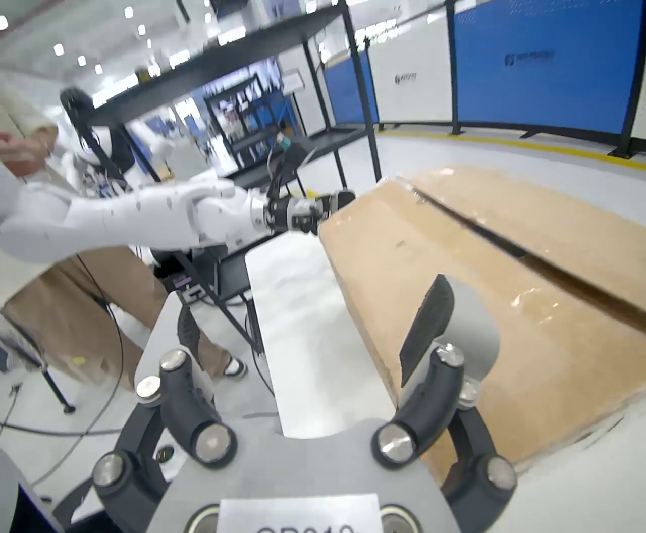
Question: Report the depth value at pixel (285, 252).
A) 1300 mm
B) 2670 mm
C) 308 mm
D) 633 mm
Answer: D)

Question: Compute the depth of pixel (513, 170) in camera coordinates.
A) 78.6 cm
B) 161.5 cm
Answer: B)

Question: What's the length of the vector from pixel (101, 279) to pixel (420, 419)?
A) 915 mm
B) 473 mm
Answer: A)

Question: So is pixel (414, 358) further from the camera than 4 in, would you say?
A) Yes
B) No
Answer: B)

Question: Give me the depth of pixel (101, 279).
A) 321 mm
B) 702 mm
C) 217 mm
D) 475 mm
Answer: B)

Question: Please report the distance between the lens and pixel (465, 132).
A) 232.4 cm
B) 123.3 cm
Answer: A)

